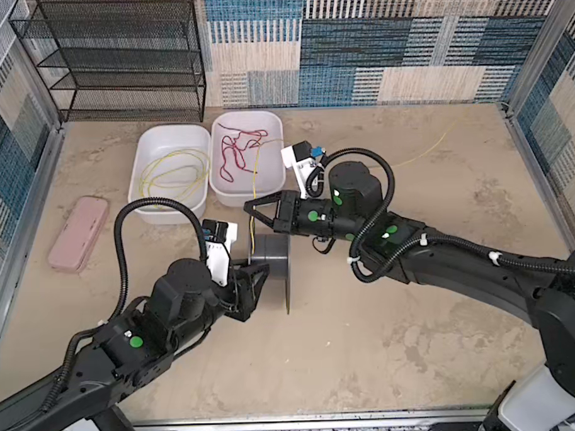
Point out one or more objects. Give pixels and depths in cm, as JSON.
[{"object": "pink eraser block", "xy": [72, 249], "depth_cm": 95.4}]
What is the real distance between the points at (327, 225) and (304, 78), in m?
0.586
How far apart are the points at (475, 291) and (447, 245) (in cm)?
6.1
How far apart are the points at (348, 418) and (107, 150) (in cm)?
78.4
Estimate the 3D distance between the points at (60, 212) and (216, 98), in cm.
46.8
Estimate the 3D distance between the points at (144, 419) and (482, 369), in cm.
58.2
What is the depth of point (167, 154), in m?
1.089
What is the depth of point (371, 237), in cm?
65.2
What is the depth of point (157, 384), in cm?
81.3
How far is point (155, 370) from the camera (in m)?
0.578
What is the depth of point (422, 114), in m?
1.244
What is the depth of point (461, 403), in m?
0.802
